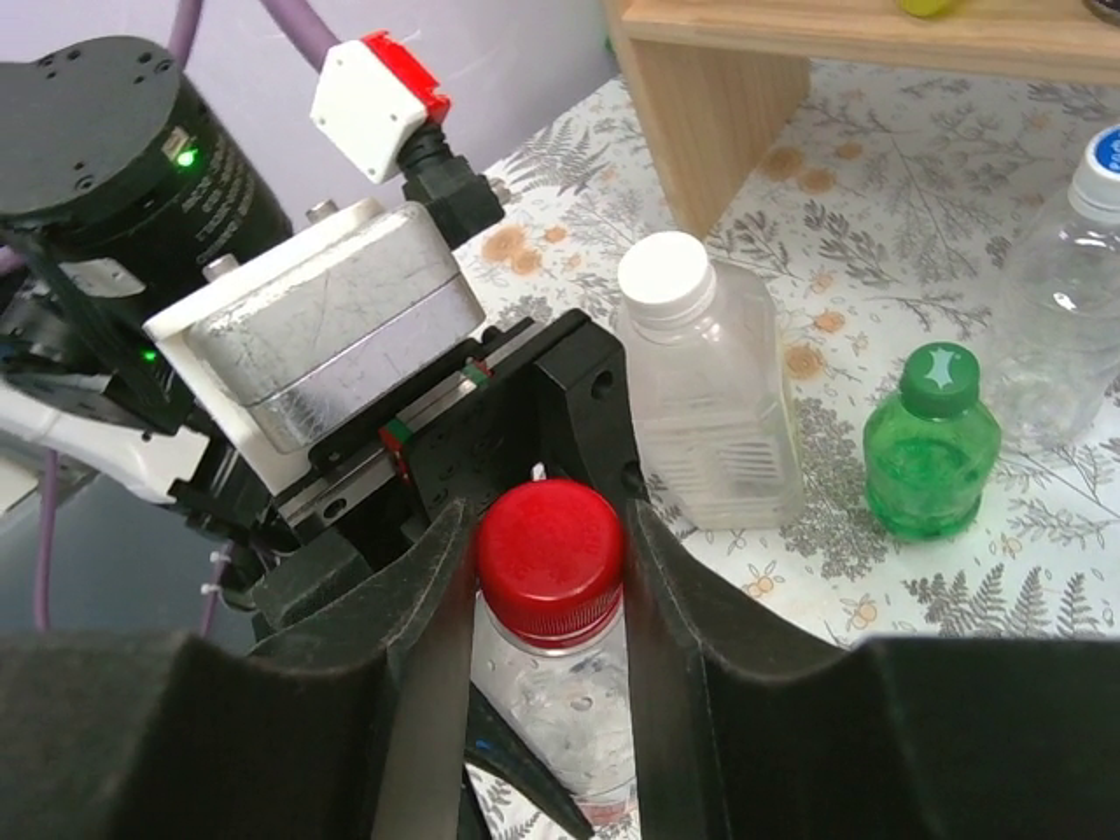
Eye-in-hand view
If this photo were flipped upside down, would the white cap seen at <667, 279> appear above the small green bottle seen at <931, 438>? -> No.
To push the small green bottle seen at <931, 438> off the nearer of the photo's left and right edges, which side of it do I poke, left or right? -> Left.
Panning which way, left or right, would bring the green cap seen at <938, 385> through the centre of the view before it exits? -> Right.
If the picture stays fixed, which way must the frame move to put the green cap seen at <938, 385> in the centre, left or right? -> Right.
